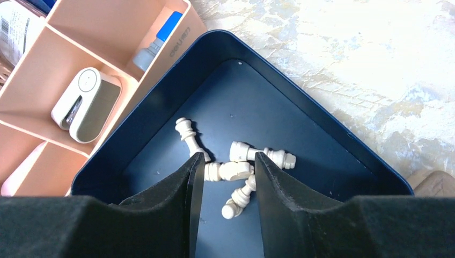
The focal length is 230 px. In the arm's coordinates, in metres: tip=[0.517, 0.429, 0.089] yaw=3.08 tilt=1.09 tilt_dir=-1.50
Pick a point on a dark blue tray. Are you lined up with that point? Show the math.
Dark blue tray: at (223, 88)
Going straight down, the gripper lands at: (245, 160)
Gap right in the picture ≈ -0.022 m
Gap up in the picture ≈ 0.070 m
Picture right, in the arm's axes = (cos(yaw), sin(yaw)) = (cos(3.08), sin(3.08)) = (-0.998, 0.062)
Picture up, in the arm's axes = (-sin(yaw), cos(yaw)) = (-0.062, -0.998)
Move = gap right × picture right + gap up × picture up = -0.022 × (-0.998, 0.062) + 0.070 × (-0.062, -0.998) = (0.018, -0.071) m
New position = tip + move = (0.517, 0.429) + (0.018, -0.071) = (0.535, 0.358) m
Length of the move = √(0.018² + (-0.071)²) = 0.073 m
Lined up (within 0.02 m)? 0.073 ≥ 0.02, so no
